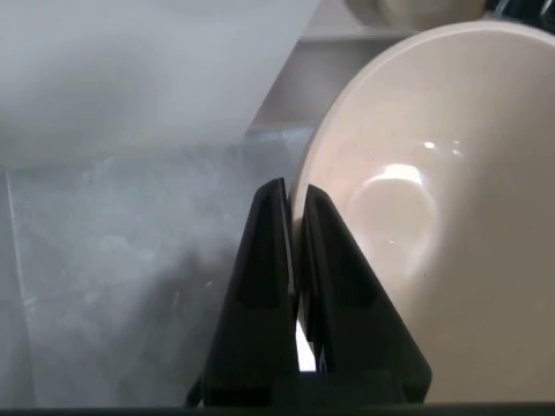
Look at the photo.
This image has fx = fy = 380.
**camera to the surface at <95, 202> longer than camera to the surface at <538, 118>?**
Yes

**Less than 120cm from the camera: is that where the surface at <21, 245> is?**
Yes

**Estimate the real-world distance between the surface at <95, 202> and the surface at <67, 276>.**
Approximately 14.7cm.

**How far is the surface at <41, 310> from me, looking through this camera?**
The surface at <41, 310> sits about 65.6cm away.

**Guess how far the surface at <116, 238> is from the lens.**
Somewhere near 71.6cm.

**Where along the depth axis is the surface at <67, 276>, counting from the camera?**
Estimated at 67.8cm.

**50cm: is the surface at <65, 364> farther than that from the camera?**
Yes

